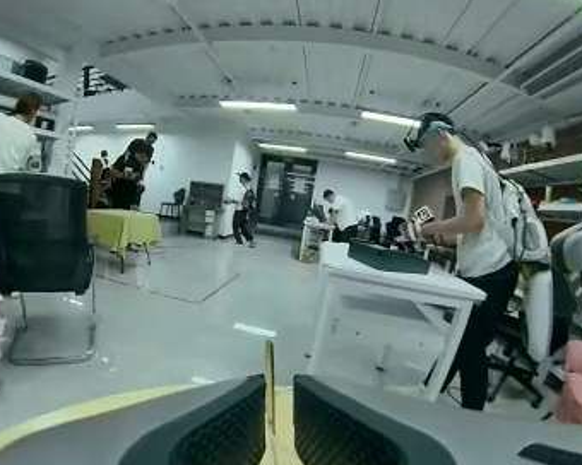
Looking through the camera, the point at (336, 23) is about 2.35 meters away.
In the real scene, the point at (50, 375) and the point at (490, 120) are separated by 5.82 meters, point to point.
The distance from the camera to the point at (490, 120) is 3.53 meters.
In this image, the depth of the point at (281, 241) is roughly 5.32 meters.
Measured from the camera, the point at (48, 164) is 2.33 meters away.
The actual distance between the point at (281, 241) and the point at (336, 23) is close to 3.89 meters.
